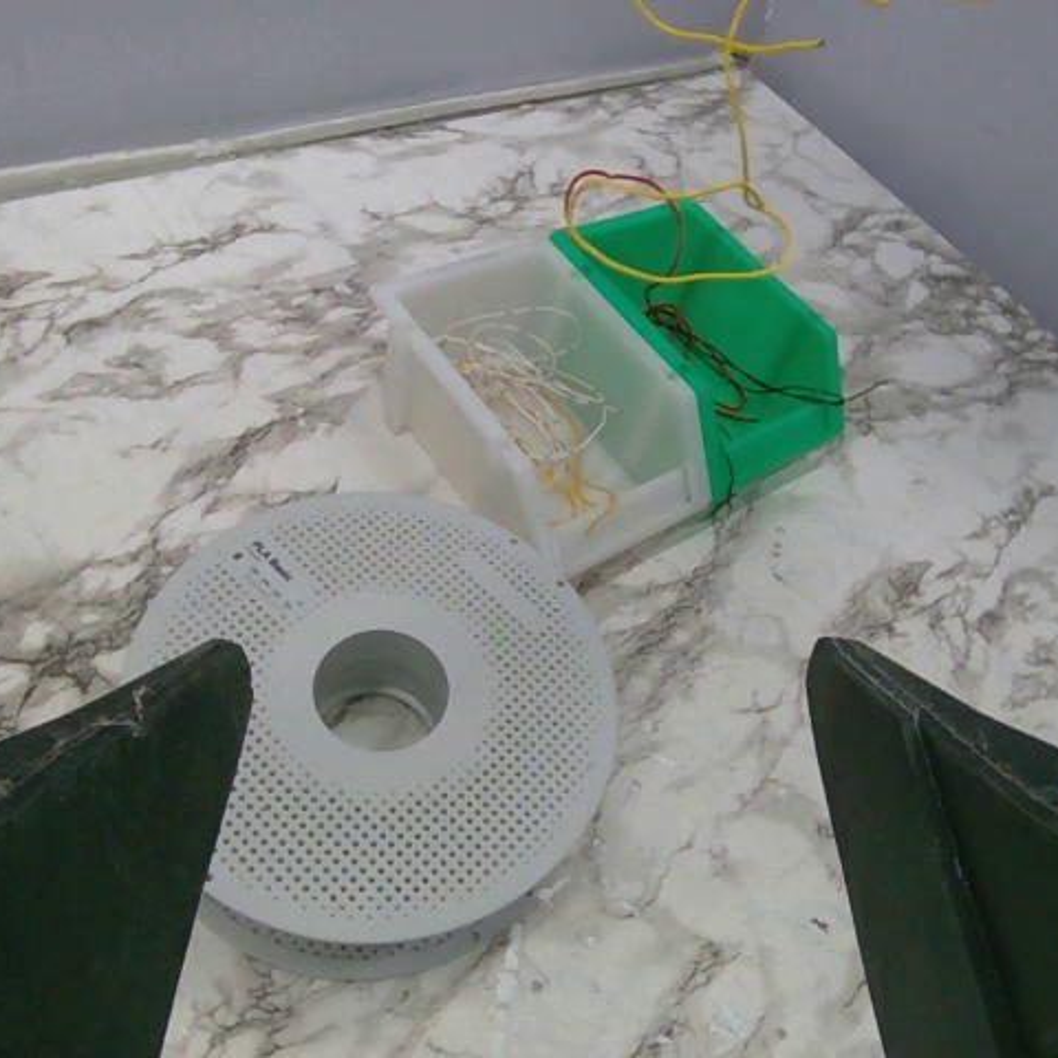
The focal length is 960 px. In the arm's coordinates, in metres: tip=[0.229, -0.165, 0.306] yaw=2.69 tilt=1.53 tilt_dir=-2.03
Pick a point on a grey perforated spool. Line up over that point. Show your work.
Grey perforated spool: pixel (375, 717)
Going straight down, the gripper lands at: (391, 1034)
Error right in the picture ≈ -0.022 m
Error up in the picture ≈ 0.135 m
Picture right, in the arm's axes = (cos(yaw), sin(yaw)) = (cos(2.69), sin(2.69)) = (-0.900, 0.436)
Picture up, in the arm's axes = (-sin(yaw), cos(yaw)) = (-0.436, -0.900)
Move = error right · picture right + error up · picture up = -0.022 · (-0.900, 0.436) + 0.135 · (-0.436, -0.900) = (-0.039, -0.131) m
Target = tip + move = (0.229, -0.165) + (-0.039, -0.131) = (0.190, -0.296) m
Distance to move = √((-0.039)² + (-0.131)²) = 0.137 m
Lined up before moving (within 0.02 m)? 0.137 ≥ 0.02, so no
